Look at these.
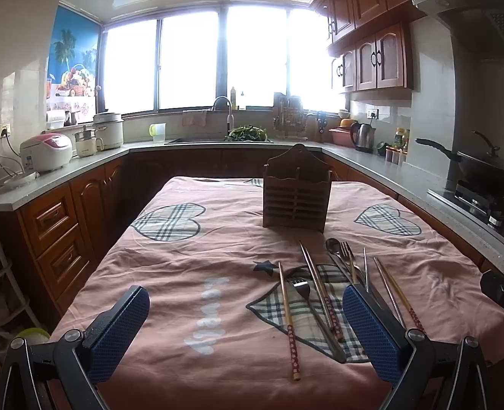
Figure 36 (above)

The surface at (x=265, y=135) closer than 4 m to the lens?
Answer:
yes
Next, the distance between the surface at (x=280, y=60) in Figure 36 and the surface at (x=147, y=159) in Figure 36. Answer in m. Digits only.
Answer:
1.63
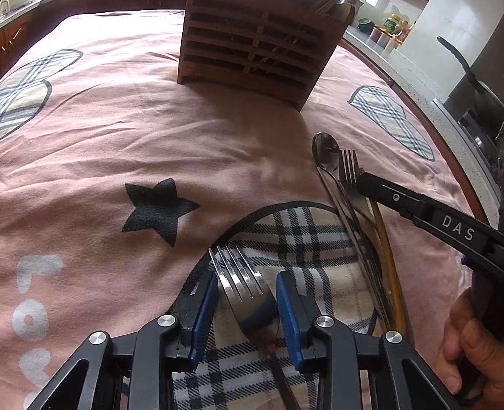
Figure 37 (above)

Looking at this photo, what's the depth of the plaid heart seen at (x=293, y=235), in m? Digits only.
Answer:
0.15
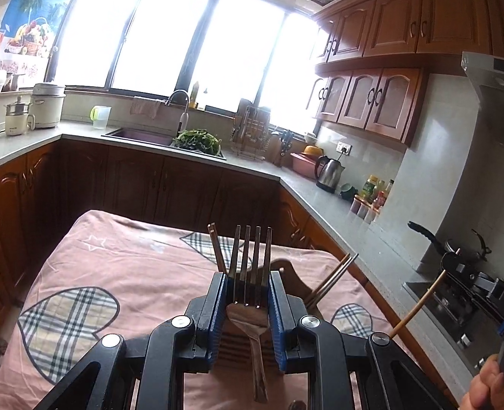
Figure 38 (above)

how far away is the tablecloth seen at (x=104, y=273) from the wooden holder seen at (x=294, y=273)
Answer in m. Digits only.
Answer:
0.36
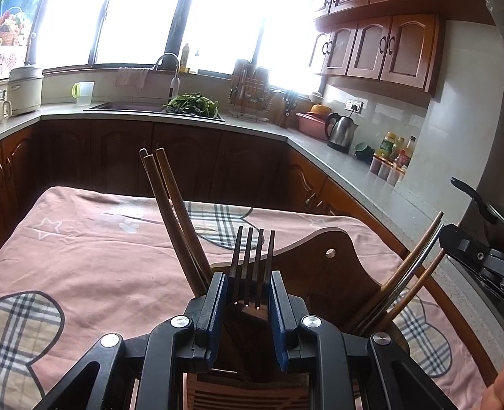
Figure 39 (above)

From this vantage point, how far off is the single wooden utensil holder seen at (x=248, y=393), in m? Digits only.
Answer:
0.11
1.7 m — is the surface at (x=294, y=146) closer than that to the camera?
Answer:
yes
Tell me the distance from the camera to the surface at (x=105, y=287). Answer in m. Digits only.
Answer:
0.24
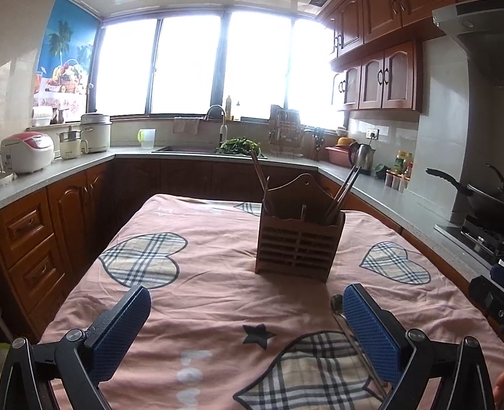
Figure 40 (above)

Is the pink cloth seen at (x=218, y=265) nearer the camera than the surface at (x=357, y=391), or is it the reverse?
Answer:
surface at (x=357, y=391)
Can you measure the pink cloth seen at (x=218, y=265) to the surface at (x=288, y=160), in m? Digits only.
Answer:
1.33
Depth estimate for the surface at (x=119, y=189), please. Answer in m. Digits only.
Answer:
1.49
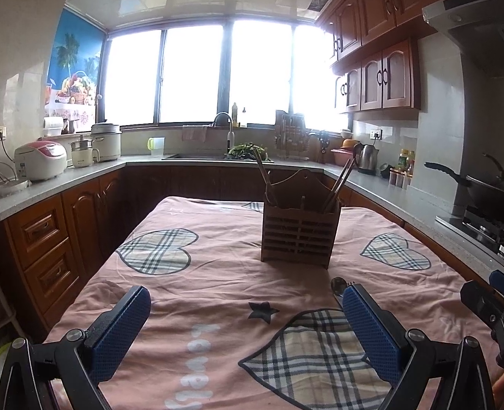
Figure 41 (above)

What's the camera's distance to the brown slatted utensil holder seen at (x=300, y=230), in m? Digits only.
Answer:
0.44
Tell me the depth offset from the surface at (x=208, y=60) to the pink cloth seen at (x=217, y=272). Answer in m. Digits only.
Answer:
-1.61
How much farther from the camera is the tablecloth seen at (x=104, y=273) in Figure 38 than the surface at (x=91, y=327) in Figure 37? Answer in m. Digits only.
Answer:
0.29
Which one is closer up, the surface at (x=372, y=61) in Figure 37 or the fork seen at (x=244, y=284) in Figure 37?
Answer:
fork seen at (x=244, y=284) in Figure 37
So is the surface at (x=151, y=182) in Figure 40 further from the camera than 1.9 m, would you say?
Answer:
no
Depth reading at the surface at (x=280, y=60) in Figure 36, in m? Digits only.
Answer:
2.06
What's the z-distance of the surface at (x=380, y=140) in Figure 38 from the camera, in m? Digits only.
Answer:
1.25
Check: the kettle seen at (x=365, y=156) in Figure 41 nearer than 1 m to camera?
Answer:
no
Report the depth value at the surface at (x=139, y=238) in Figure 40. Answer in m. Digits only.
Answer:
0.48
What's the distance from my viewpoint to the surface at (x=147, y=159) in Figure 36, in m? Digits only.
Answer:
1.58
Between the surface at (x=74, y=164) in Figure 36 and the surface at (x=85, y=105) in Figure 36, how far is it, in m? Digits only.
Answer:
1.15
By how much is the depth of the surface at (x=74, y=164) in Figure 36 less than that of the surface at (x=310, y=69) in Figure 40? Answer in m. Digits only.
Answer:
0.92
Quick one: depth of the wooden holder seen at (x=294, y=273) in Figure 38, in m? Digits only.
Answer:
0.31
